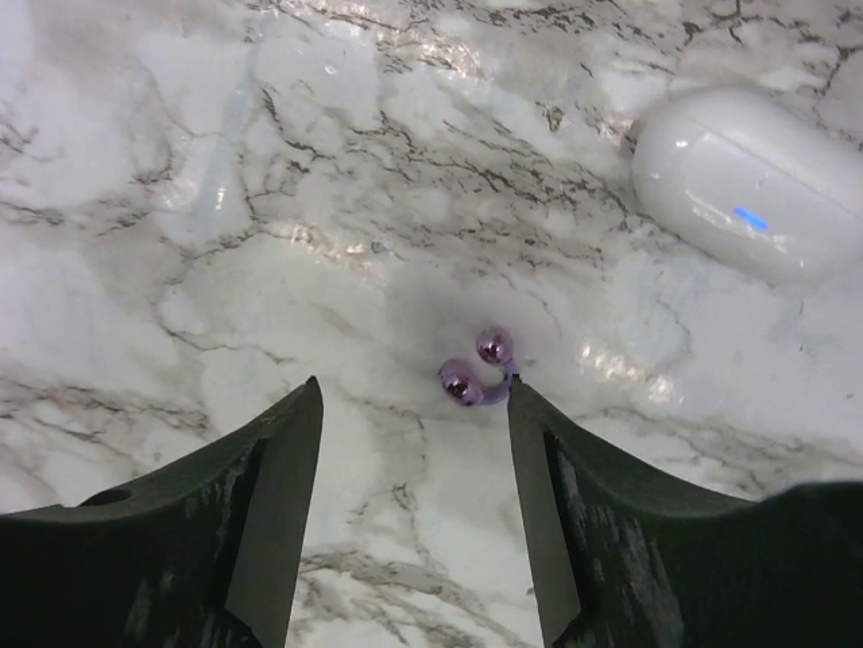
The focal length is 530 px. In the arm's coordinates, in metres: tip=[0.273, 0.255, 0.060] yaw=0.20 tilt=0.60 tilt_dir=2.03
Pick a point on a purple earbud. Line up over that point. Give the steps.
Purple earbud: pixel (460, 384)
Spot straight below the gripper: (438, 346)
Gap right in the picture ≈ 0.008 m
Gap up in the picture ≈ -0.013 m
Picture right, in the arm's axes = (cos(yaw), sin(yaw)) = (cos(0.20), sin(0.20)) = (0.980, 0.199)
Picture up, in the arm's axes = (-sin(yaw), cos(yaw)) = (-0.199, 0.980)
Move = gap right × picture right + gap up × picture up = 0.008 × (0.980, 0.199) + (-0.013) × (-0.199, 0.980) = (0.010, -0.011) m
Target = tip + move = (0.273, 0.255) + (0.010, -0.011) = (0.283, 0.244) m
Distance to move = √(0.010² + (-0.011)²) = 0.015 m
Lined up before the move (within 0.02 m)? 0.015 < 0.02, so yes
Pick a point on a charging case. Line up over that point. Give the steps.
Charging case: pixel (732, 172)
Spot straight below the gripper: (438, 346)
Gap right in the picture ≈ 0.082 m
Gap up in the picture ≈ 0.060 m
Picture right, in the arm's axes = (cos(yaw), sin(yaw)) = (cos(0.20), sin(0.20)) = (0.980, 0.199)
Picture up, in the arm's axes = (-sin(yaw), cos(yaw)) = (-0.199, 0.980)
Move = gap right × picture right + gap up × picture up = 0.082 × (0.980, 0.199) + 0.060 × (-0.199, 0.980) = (0.068, 0.075) m
Target = tip + move = (0.273, 0.255) + (0.068, 0.075) = (0.341, 0.330) m
Distance to move = √(0.068² + 0.075²) = 0.101 m
Lined up before the move (within 0.02 m)? 0.101 ≥ 0.02, so no
